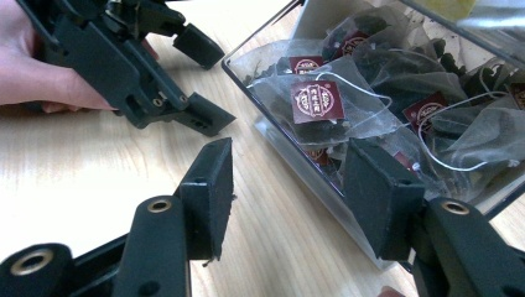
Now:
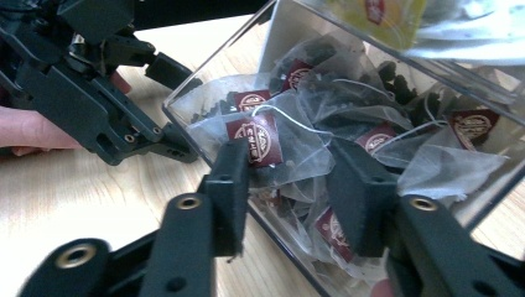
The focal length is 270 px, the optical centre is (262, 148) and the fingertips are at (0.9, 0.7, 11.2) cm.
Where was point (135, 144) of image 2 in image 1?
[163, 108]
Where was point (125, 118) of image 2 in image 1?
[154, 82]
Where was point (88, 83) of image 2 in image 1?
[121, 44]
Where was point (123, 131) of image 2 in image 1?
[151, 95]
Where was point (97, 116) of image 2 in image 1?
[128, 77]
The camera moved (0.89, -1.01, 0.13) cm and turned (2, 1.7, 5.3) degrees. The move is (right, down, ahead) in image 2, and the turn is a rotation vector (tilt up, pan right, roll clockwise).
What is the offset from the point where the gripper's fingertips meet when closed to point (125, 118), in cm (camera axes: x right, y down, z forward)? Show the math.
Match in image 1: (154, 82)
Lens distortion: small
Corrected for the turn = (154, 82) rotated by (-2, -1.7, -5.3) degrees = (140, 102)
Shift in y = 102 − 118 = -16 px
Pixels from centre = 102 − 148 = -46 px
Depth = (focal length × move down − pixels from centre × move ahead) / shift = (270 × (-1.01) − (-46) × 0.13) / (-16) = (-272.7 − (-5.98)) / (-16) = -266.72 / (-16) = 16.7 cm
Right of the camera = (x − centre x) × depth / focal length = (125 − 262) × 16.7 / 270 = -8.5 cm
Down from the camera = (y − centre y) × depth / focal length = (118 − 148) × 16.7 / 270 = -1.9 cm
Offset = (right, down, depth) − fingertips = (-8.5, -1.9, 16.7) − (0.9, 0.7, 11.2) = (-9.4, -2.6, 5.5) cm
Between the fingers? no
